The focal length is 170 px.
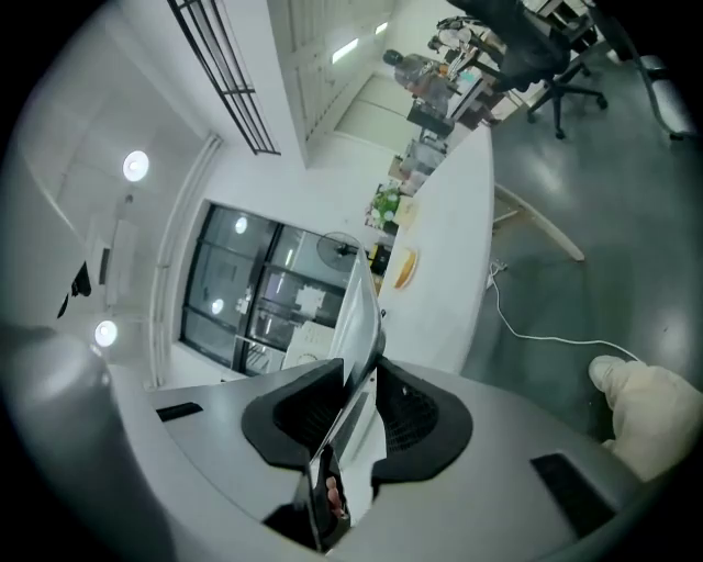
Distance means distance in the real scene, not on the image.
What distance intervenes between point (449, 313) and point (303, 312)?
320.3 centimetres

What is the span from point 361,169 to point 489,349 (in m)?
3.51

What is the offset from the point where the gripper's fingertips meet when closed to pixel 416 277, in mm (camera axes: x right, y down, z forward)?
(161, -63, 338)

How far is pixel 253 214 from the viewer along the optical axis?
2991 mm

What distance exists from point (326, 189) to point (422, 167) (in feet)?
5.96

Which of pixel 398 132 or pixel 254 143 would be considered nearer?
pixel 254 143

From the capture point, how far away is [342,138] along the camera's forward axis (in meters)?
2.91

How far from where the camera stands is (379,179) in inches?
118.76

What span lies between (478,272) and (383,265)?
253.8 centimetres

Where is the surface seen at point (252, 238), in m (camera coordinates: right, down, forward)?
(-2.273, -0.880, 3.057)

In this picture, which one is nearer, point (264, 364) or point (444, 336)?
point (444, 336)

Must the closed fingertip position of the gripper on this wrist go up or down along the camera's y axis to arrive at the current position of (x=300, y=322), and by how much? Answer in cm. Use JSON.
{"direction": "down", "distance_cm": 77.1}

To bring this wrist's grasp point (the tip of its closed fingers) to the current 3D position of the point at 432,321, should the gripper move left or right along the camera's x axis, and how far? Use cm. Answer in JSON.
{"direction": "right", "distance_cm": 15.0}

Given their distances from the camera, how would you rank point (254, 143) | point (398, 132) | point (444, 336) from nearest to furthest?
point (444, 336)
point (254, 143)
point (398, 132)

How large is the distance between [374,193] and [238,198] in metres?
2.73

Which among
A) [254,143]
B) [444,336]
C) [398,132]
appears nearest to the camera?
[444,336]

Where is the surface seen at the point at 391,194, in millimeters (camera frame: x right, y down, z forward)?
(111, -312, 559)

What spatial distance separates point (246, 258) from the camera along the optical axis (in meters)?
3.04

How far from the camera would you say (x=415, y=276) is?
0.45 meters

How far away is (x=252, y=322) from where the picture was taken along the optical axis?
3.01 m

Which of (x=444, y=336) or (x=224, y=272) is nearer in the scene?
(x=444, y=336)

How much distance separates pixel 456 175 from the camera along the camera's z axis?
0.36 meters

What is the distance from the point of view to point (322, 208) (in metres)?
2.91

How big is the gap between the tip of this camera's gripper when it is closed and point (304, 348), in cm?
30.2

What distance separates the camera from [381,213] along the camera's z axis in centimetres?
57.1

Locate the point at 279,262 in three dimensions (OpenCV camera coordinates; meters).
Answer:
(-1.620, -0.357, 3.105)

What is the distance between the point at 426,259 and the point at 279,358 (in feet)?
11.93
